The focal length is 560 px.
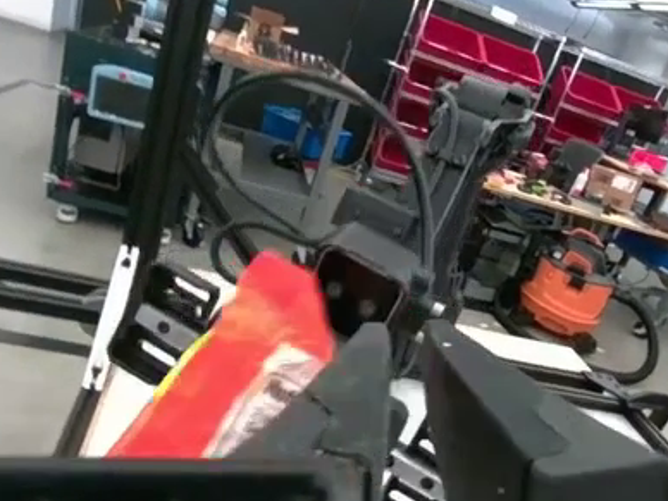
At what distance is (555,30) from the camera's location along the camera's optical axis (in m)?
4.79

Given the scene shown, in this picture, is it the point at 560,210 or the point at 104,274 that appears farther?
the point at 560,210

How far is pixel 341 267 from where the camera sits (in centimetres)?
26.9

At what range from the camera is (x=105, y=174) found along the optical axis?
2.76 m

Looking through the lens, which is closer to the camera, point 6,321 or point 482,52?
point 6,321

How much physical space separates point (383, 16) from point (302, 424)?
454.9 cm

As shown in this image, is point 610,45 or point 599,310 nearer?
point 599,310

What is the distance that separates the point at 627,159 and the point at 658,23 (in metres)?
1.64

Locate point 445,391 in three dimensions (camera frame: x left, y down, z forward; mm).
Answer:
(-17, 22, 87)

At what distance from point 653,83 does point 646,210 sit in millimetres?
1709

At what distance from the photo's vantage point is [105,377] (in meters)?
0.56

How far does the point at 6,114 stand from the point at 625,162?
430.1cm

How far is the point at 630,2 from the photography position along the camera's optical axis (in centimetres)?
467.4

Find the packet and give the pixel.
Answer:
(233, 364)

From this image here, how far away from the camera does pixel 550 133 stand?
15.400ft

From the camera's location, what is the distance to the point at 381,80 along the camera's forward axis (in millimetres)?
4376

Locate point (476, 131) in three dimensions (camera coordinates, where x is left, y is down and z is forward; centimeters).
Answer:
(-11.6, -9.7, 45.3)

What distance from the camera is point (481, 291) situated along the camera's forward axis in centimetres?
326.1
